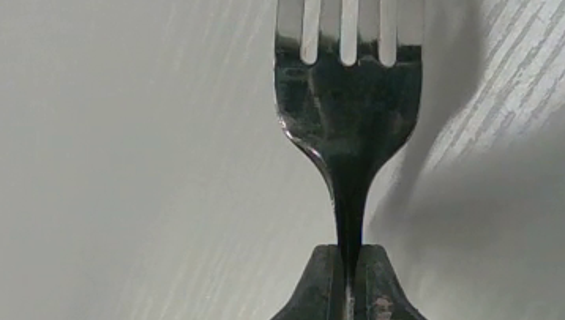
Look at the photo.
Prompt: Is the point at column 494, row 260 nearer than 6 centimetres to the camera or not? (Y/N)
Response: N.

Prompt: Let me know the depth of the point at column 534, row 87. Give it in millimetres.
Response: 125 millimetres.

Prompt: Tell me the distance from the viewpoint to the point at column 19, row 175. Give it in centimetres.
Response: 23.1 centimetres.

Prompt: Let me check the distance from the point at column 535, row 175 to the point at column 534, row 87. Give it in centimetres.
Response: 1.8 centimetres.

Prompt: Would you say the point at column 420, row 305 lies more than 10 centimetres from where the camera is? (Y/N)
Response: Y.

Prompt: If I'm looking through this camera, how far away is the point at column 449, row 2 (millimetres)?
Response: 130 millimetres.

